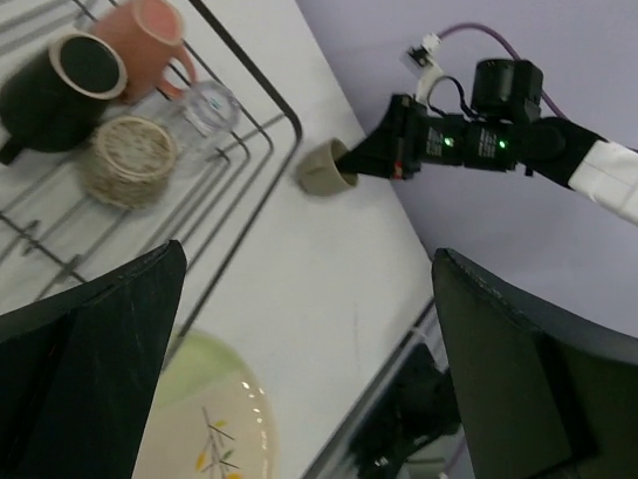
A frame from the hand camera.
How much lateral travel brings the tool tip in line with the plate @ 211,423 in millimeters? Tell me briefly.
Looks like 91 mm to the left.
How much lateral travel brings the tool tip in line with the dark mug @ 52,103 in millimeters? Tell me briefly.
Looks like 179 mm to the left.
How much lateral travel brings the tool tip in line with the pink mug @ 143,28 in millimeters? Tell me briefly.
Looks like 135 mm to the left.
